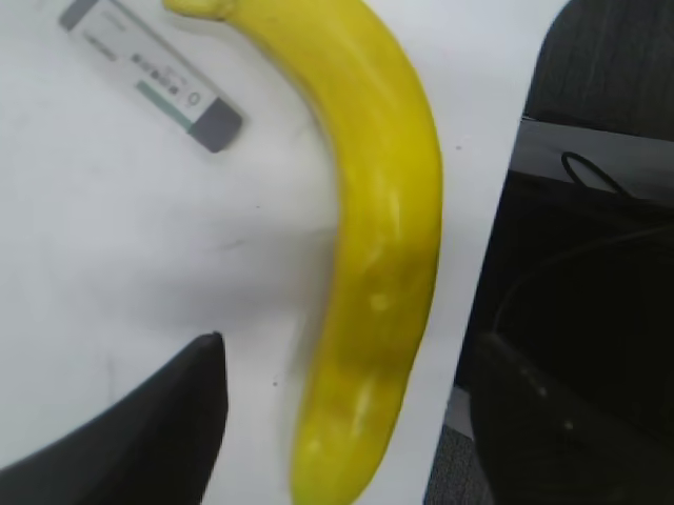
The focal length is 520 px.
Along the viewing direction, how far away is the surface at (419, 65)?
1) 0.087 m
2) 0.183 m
2
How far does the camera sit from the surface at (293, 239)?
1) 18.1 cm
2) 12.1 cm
1
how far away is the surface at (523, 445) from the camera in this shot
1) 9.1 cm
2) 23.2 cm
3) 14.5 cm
1
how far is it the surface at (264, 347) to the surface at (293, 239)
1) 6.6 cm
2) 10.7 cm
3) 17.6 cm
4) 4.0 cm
4
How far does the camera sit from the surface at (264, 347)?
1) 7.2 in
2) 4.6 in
1
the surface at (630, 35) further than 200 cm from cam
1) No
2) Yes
1
